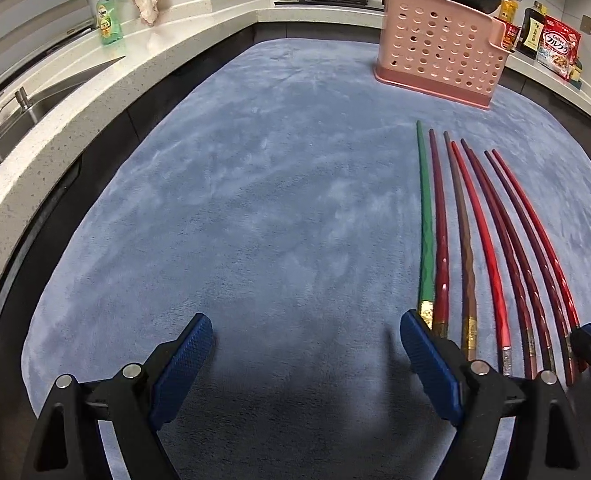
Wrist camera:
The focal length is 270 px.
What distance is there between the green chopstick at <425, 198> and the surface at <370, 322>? 10.4 centimeters.
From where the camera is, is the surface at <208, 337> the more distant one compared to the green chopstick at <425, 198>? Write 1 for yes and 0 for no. 0
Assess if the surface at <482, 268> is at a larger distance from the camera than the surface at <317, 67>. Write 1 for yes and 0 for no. 0
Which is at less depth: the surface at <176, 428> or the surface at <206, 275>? The surface at <176, 428>.
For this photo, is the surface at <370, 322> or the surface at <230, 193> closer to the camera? The surface at <370, 322>.
